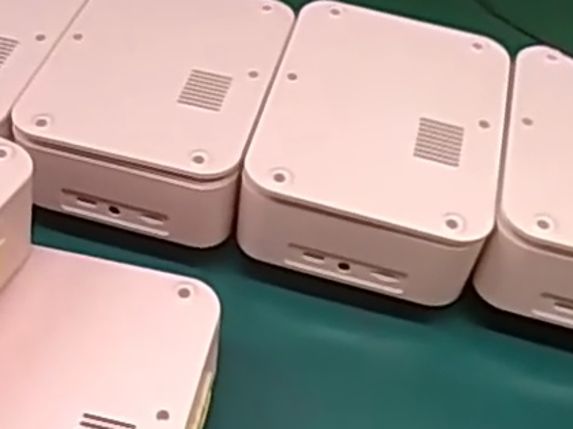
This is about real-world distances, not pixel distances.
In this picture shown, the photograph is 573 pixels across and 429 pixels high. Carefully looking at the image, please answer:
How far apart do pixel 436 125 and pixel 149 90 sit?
0.121 meters

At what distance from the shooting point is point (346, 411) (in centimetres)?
36.5

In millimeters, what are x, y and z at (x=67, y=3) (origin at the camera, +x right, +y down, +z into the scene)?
(-104, -101, 416)

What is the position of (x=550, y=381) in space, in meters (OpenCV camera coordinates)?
(0.107, 0.068, 0.377)

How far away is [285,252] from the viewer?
0.369m

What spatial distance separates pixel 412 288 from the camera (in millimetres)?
366

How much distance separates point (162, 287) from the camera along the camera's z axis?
0.337 m

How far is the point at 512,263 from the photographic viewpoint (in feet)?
1.153

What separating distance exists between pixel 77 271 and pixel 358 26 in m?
0.174

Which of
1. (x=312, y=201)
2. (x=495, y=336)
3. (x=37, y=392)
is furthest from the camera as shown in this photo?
(x=495, y=336)

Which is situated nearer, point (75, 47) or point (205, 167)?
point (205, 167)

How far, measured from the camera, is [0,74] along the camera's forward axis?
37.8 centimetres

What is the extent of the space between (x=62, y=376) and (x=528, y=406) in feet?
0.611

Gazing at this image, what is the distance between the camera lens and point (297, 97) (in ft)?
1.236

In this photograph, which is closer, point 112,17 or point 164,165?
point 164,165

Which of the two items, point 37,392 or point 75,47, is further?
point 75,47

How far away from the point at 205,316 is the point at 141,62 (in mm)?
125

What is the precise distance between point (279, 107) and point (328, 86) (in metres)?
0.025

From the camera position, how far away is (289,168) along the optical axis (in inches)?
13.74

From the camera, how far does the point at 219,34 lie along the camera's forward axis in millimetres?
407

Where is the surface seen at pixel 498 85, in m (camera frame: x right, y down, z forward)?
(0.092, -0.056, 0.398)

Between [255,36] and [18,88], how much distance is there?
0.360 ft

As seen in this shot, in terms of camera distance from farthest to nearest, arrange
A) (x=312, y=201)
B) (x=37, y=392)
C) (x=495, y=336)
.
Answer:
(x=495, y=336), (x=312, y=201), (x=37, y=392)
